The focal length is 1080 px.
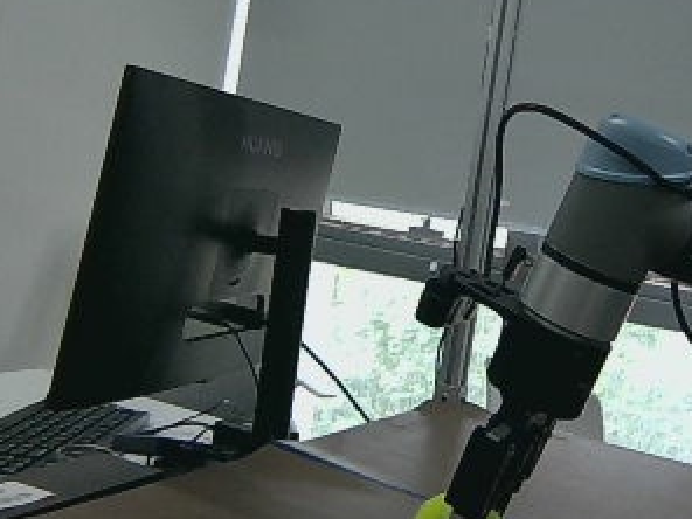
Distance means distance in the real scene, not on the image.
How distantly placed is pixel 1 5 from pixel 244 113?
1.19m

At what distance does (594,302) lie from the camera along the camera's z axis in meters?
0.71

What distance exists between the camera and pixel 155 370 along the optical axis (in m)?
1.11

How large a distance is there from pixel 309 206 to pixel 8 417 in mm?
438

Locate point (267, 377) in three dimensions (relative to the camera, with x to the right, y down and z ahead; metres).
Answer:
(-0.083, 0.126, 1.204)

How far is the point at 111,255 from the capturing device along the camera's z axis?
100.0 centimetres

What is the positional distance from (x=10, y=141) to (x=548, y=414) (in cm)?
175.8

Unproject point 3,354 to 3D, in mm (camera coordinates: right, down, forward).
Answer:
(-697, 190, 2353)

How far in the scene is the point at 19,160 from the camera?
229.4 cm

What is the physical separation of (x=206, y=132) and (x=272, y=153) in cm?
15.2

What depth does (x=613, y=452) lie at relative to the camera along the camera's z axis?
1.26 meters

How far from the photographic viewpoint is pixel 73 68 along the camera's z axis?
7.771 ft

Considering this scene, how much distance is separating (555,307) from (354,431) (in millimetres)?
516

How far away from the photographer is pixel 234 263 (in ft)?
3.99

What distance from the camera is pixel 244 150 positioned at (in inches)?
46.72

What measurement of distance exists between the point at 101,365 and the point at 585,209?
0.51m

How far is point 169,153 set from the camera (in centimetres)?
105.0

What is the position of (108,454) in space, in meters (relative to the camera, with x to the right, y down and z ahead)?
(-0.231, 0.191, 1.124)
